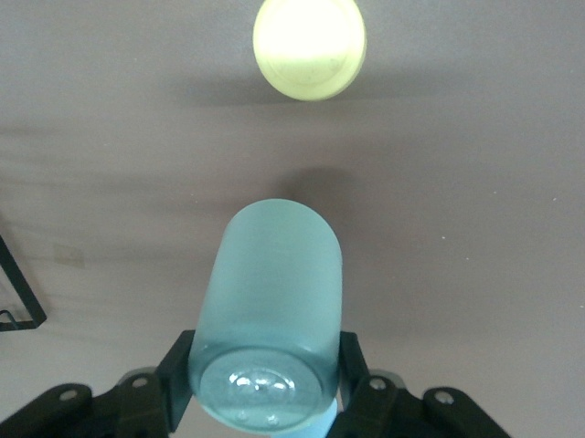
Input: what is distance of point (298, 39) to the camera
Give it in metres. A rough figure will do. Reply in plain English.
Output: Roughly 0.17m from the viewpoint.
Input: the depth at point (562, 359) in metres? A rough figure will do. Reply in plain English.
Output: Point (562, 359) sits about 0.36m away.
Input: For this image, is the camera closer to the mint cup at (269, 318) or not, when compared with point (211, 256)? Answer yes or no.
Output: yes
Input: Say whether point (352, 90) is located less than 0.1m from the camera that shot this. Answer yes or no.
Output: no
Input: Where along the depth axis is point (512, 77), counting from the camera in metres? A rough figure will do. Reply in plain English.
Output: Roughly 0.25m.
Input: What's the camera depth reading for point (79, 264) in metres? A rough figure will do. Reply in plain English.
Output: About 0.35m.
